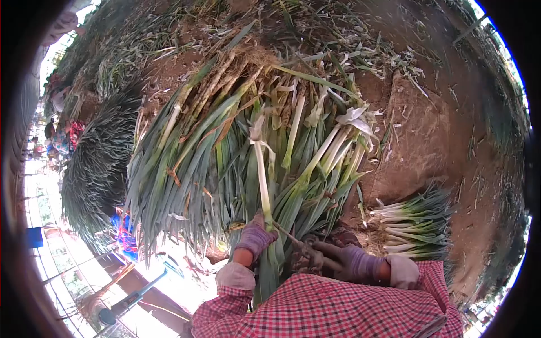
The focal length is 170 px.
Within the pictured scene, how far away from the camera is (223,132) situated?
608 mm

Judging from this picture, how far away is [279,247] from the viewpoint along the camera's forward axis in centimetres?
44.4

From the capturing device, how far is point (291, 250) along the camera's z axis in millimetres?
543

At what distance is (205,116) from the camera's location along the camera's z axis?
56.8cm

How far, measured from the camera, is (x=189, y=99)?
0.563 metres

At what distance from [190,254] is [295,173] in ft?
4.274

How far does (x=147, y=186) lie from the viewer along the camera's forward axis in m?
0.566

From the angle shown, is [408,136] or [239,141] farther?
[408,136]

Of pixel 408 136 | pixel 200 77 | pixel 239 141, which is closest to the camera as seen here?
pixel 200 77

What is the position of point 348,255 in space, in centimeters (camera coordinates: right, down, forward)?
(16.5, 17.8, 31.9)

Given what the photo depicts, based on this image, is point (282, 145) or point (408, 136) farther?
point (408, 136)

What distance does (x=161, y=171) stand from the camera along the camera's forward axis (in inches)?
21.93

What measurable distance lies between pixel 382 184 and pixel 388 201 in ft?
0.485

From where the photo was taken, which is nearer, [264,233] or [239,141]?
[264,233]

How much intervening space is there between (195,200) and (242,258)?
367 mm

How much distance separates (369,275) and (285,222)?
33.2 cm

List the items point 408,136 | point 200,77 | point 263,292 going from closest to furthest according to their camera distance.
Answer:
point 263,292 < point 200,77 < point 408,136

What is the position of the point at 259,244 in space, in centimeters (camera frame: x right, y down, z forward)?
(-3.0, 15.8, 36.3)

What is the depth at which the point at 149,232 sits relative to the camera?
59.2cm

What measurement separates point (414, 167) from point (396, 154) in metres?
0.252

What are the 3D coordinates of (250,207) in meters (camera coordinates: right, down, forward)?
(-0.082, 0.125, 0.622)

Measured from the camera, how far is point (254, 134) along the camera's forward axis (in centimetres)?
60.1

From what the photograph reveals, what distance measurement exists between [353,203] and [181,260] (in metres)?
1.601
